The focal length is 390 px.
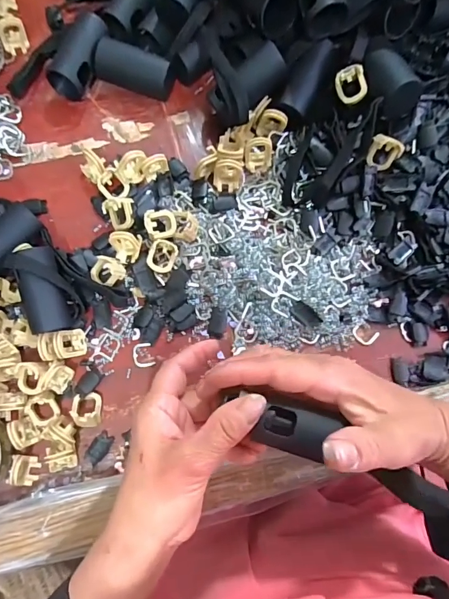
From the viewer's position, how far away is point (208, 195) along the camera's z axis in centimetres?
33.3

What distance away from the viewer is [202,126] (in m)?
0.36

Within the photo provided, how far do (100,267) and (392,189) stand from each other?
244 mm

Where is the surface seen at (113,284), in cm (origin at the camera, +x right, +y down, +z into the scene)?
(-8.9, -1.1, 31.1)

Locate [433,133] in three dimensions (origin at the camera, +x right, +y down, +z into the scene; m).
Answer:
(0.166, -0.130, 0.341)

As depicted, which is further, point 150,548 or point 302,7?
point 302,7

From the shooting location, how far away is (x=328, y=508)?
1.200 ft

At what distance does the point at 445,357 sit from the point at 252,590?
233mm

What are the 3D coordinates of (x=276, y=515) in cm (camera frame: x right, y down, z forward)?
(4.9, 20.7, 36.3)

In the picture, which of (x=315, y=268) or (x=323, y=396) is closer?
(x=323, y=396)

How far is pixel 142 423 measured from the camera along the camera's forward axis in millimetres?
216

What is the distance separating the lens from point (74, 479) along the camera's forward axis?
28.1 centimetres

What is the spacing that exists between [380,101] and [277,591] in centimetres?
36.2

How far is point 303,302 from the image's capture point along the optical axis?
31.7cm

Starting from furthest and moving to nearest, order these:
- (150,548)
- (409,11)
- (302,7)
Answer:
(409,11) > (302,7) > (150,548)

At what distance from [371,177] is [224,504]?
11.07 inches

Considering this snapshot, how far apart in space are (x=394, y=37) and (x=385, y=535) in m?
0.40

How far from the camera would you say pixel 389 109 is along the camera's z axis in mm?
330

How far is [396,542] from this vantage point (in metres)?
0.30

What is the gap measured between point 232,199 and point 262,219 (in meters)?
0.03

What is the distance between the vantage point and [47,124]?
0.34 meters

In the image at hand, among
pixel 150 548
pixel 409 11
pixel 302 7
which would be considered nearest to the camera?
pixel 150 548

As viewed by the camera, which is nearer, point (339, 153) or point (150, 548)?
point (150, 548)
